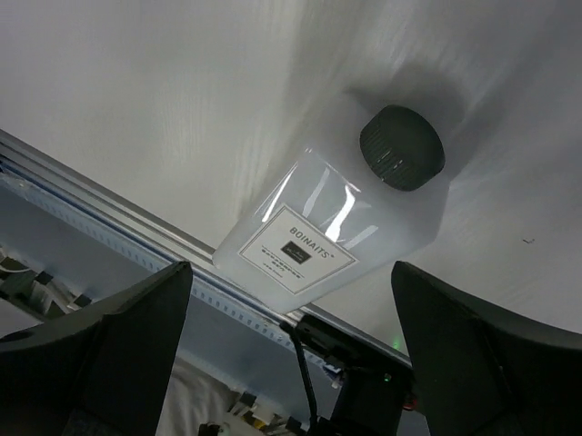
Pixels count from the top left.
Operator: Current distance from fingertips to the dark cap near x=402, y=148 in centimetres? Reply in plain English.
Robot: Distance is 6.5 cm.
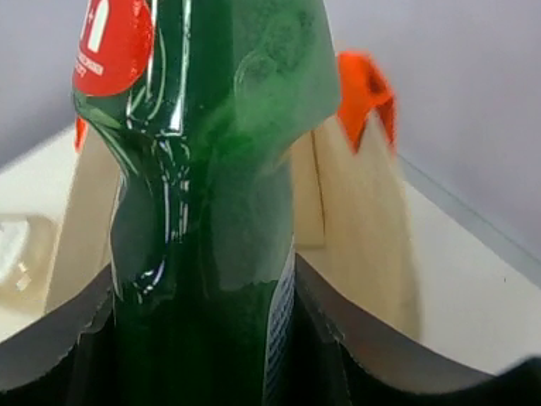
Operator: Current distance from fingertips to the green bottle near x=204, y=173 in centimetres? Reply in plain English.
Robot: Distance is 7.3 cm.
